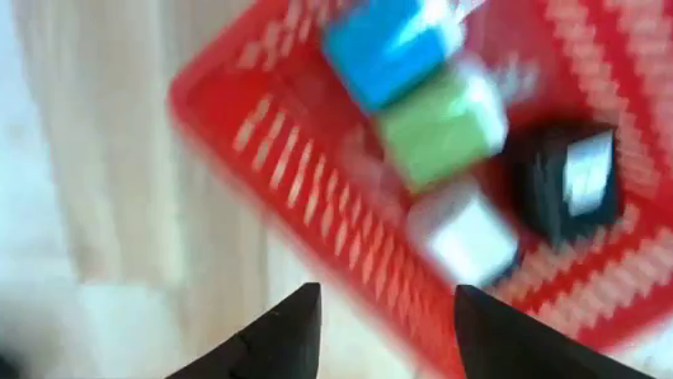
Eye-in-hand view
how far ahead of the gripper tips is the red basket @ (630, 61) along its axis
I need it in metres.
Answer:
0.038
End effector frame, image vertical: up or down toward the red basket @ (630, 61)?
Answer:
up
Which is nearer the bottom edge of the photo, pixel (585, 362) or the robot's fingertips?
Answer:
pixel (585, 362)
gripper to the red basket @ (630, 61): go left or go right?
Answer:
right
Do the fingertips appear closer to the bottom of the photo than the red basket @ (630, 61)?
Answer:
yes
